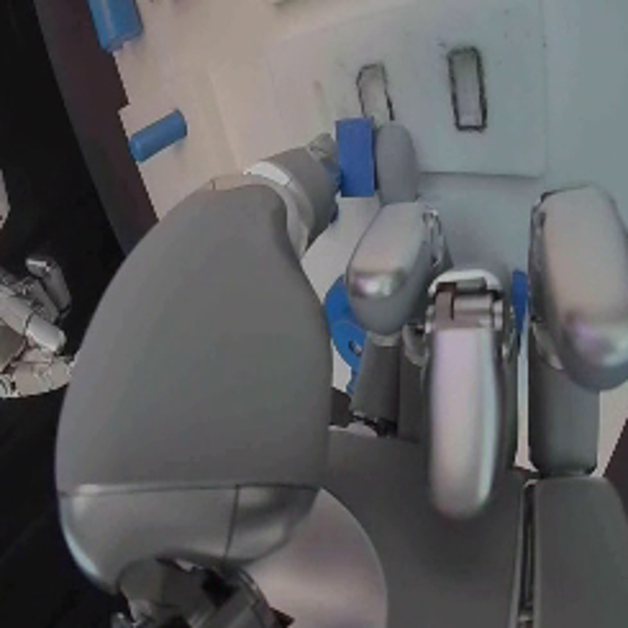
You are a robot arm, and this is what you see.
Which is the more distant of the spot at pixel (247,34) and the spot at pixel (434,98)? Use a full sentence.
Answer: Of the spot at pixel (247,34) and the spot at pixel (434,98), the one sitting further away is the spot at pixel (247,34).
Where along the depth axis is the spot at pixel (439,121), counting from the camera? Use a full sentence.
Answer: Seen from the camera, the spot at pixel (439,121) lies at a depth of 0.112 m.
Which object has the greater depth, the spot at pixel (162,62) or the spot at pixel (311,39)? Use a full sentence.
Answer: Comparing the spot at pixel (162,62) with the spot at pixel (311,39), the object at greater depth is the spot at pixel (162,62).
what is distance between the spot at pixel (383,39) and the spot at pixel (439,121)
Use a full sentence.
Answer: The distance of the spot at pixel (383,39) from the spot at pixel (439,121) is about 0.032 m.
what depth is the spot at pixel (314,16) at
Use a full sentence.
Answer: In this image, the depth of the spot at pixel (314,16) is roughly 0.125 m.
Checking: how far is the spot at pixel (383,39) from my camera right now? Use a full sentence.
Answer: The z-distance from the camera to the spot at pixel (383,39) is 0.108 m.
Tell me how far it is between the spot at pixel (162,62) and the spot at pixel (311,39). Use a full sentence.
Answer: The estimated distance from the spot at pixel (311,39) to the spot at pixel (162,62) is 0.145 m.
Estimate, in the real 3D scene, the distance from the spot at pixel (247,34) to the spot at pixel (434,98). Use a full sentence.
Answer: The distance separating the spot at pixel (247,34) and the spot at pixel (434,98) is roughly 0.104 m.
